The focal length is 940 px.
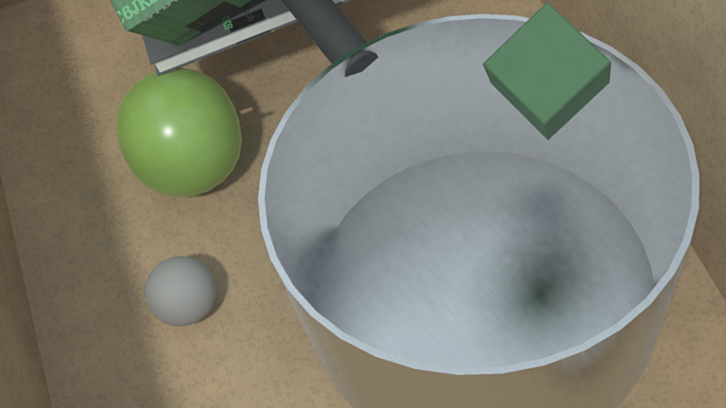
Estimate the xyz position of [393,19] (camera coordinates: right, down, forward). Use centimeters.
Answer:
(2.1, -12.7, 64.9)

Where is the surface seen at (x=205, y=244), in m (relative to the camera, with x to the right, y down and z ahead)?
(-0.095, 0.024, 0.572)

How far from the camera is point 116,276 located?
1.851ft

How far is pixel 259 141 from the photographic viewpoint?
1.988ft

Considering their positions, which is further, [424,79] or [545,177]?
[545,177]

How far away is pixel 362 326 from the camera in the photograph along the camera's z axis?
0.522m

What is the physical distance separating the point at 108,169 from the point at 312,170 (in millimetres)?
162

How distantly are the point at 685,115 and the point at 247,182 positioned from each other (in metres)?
0.262

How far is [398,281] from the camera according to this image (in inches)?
21.05

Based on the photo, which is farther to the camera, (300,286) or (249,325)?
(249,325)

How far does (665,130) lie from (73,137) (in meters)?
0.370

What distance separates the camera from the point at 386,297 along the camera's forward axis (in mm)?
530

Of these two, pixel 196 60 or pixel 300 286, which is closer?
pixel 300 286

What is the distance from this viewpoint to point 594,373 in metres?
0.409

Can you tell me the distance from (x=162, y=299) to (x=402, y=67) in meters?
0.182

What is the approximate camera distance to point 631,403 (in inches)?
20.29

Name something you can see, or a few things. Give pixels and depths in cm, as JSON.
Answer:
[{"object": "ball", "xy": [180, 291], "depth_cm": 51.7}, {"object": "block", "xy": [548, 70], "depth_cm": 43.4}, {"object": "pot", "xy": [473, 222], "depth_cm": 54.9}]

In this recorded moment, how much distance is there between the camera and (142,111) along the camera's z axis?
1.742ft
